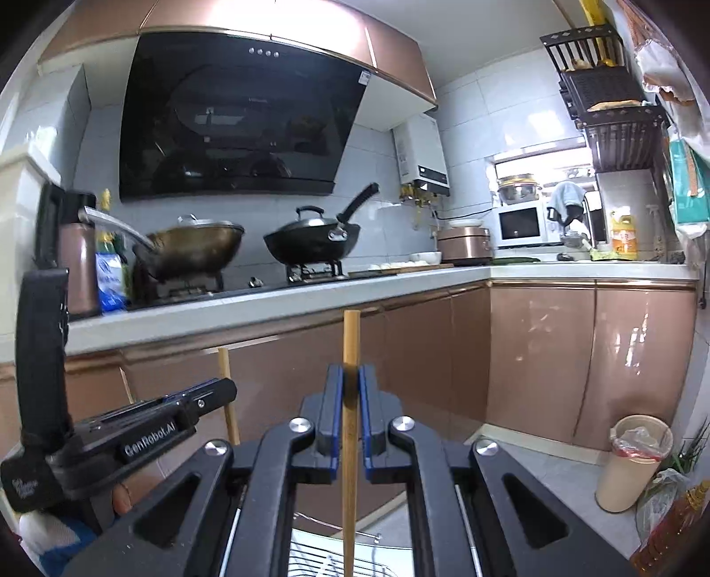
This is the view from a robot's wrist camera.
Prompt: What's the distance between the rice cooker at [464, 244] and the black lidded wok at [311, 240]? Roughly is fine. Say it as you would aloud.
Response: Thirty-six inches.

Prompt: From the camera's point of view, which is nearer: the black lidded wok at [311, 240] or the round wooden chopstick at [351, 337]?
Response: The round wooden chopstick.

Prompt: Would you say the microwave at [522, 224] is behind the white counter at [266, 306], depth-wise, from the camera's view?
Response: Yes.

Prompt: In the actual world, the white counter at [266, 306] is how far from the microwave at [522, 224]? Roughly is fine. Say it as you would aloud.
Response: Fifty-five inches.

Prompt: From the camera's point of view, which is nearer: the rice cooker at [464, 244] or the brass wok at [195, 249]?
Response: The brass wok.

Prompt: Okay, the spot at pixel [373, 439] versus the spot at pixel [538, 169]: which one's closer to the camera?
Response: The spot at pixel [373, 439].

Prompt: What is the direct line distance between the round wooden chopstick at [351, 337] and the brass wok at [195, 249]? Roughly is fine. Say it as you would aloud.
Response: Twenty-two inches.

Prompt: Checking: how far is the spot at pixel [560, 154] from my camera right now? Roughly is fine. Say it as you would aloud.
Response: Forty-two inches.

